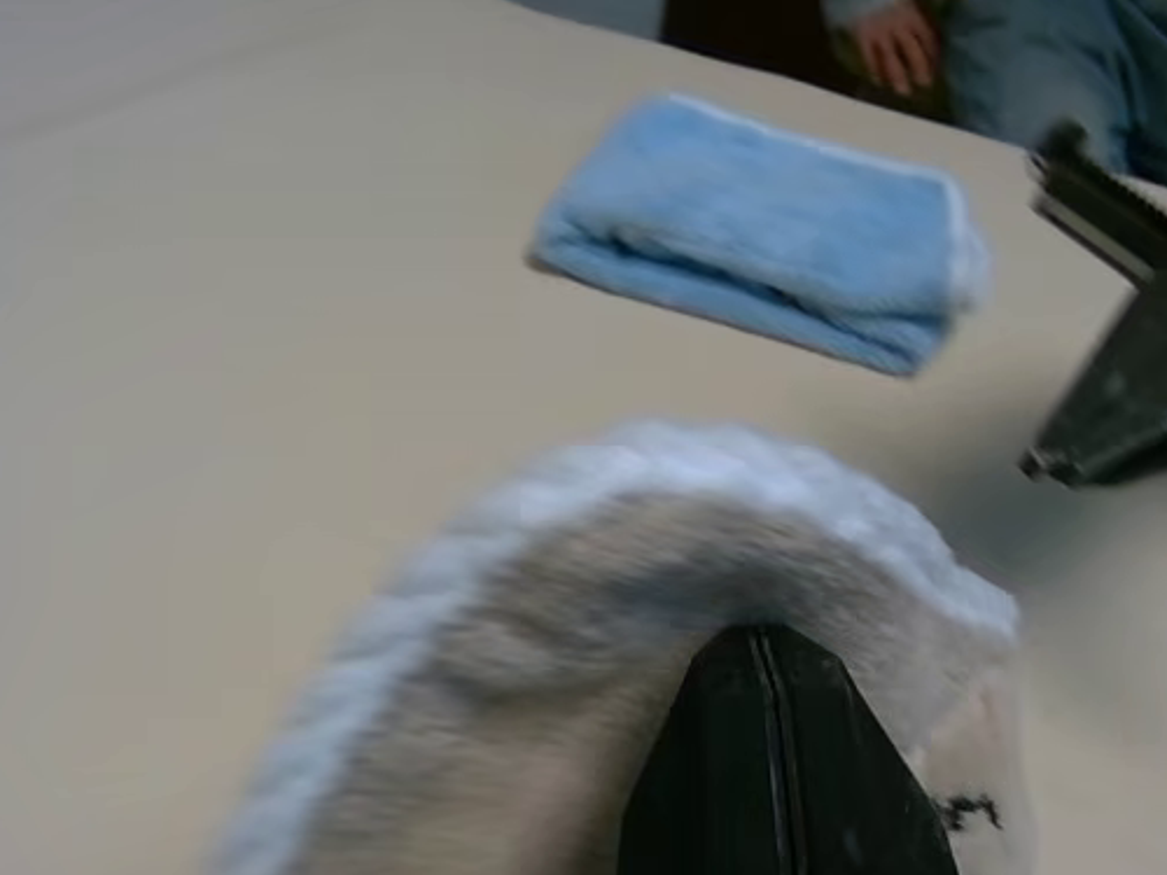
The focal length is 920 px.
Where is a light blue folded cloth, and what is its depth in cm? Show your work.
Position in the image: (766, 225)
Endpoints: (573, 172), (981, 292)
Span in the image = √((981 - 573)² + (292 - 172)²) = 425 px
Real span ≈ 16.4 cm
Depth = focal length × real span / span in the image = 920 × 16.4 / 425 = 35.5 cm
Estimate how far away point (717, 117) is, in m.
0.401
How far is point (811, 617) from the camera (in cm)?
11.5
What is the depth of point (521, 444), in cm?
26.6
